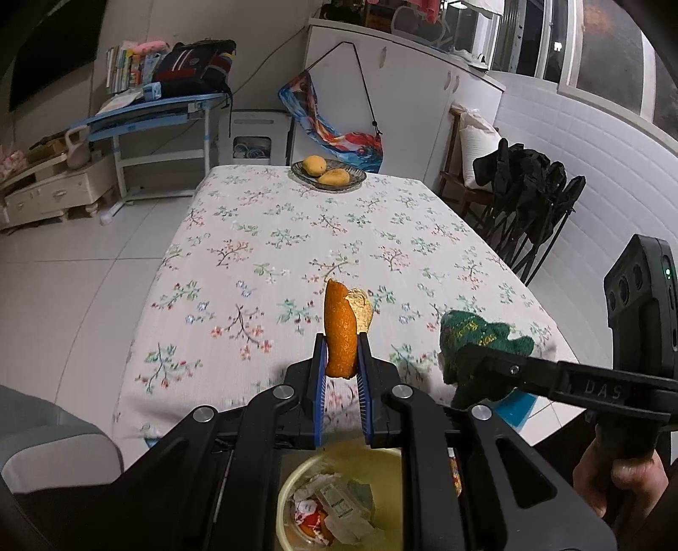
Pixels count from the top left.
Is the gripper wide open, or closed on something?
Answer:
Closed on something
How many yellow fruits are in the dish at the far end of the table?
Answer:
There are two yellow fruits in the dish.
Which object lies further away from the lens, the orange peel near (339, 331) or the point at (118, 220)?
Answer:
The point at (118, 220).
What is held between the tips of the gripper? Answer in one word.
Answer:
Peel
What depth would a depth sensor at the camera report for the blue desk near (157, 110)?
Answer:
72.8 cm.
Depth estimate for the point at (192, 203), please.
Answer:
35.4 cm.
